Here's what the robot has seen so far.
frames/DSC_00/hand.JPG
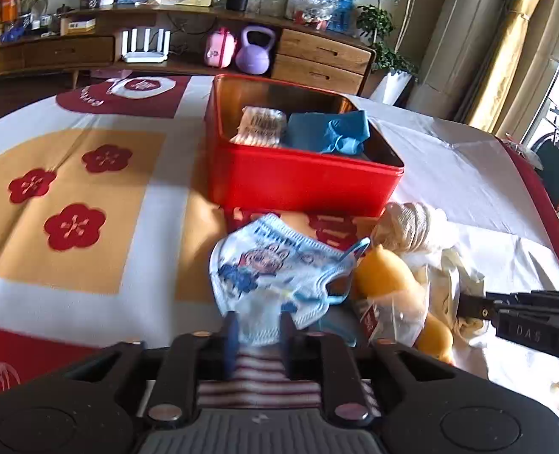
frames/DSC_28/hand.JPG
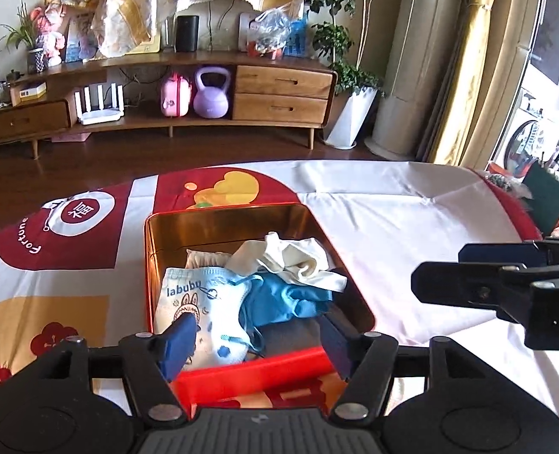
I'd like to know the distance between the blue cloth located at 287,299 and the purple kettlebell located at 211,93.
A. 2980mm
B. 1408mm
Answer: B. 1408mm
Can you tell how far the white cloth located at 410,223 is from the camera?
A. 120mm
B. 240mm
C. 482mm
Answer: C. 482mm
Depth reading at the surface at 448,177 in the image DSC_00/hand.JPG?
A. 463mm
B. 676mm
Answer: A. 463mm
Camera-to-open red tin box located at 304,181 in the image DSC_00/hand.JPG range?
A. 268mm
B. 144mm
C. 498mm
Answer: A. 268mm
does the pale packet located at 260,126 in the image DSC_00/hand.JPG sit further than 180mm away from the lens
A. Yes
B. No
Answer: A. Yes
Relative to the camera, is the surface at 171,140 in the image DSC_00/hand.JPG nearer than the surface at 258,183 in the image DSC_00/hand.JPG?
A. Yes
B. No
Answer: B. No
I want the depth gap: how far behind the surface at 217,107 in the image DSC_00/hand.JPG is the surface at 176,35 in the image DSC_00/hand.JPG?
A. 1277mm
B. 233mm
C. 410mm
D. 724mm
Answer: A. 1277mm
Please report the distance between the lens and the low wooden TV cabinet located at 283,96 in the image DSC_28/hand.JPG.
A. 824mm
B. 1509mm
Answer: B. 1509mm
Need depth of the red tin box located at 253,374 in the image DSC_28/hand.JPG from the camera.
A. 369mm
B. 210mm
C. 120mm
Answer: B. 210mm
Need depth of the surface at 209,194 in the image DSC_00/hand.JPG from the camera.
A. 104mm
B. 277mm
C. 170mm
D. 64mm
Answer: B. 277mm
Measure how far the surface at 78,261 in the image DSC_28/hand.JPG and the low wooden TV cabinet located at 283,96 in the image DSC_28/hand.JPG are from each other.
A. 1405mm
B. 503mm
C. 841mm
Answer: A. 1405mm
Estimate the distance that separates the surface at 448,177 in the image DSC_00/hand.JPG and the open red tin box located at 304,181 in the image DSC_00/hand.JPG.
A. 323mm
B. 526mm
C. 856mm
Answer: A. 323mm
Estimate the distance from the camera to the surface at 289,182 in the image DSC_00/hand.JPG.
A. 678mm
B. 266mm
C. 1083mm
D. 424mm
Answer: B. 266mm
